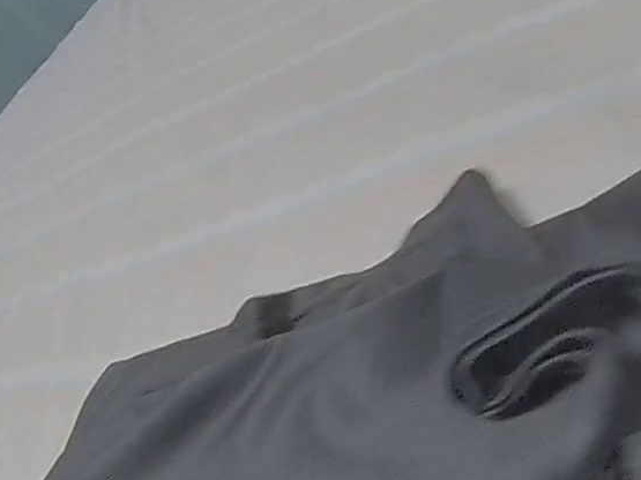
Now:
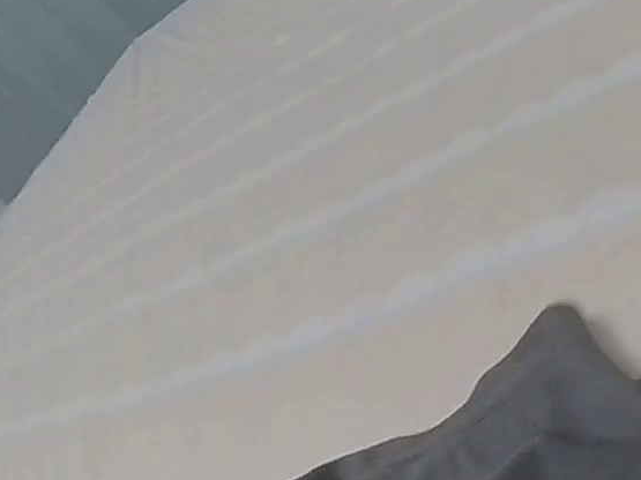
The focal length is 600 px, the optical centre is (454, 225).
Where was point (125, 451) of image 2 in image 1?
[107, 310]
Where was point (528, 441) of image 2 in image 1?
[436, 262]
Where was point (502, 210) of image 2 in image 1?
[443, 111]
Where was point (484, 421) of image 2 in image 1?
[406, 254]
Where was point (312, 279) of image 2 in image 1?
[282, 166]
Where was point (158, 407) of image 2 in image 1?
[139, 273]
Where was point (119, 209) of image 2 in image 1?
[108, 120]
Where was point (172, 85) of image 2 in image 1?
[163, 13]
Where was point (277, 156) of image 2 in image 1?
[259, 71]
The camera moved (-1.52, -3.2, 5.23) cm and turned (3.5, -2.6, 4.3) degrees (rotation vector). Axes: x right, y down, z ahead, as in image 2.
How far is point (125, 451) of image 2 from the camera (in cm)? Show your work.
Match in image 1: (107, 310)
Lens distortion: too large to triangulate
Depth by eye ~ 27.7 cm
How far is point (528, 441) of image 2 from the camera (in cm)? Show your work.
Match in image 1: (436, 262)
Lens distortion: too large to triangulate
Depth by eye ~ 15.6 cm
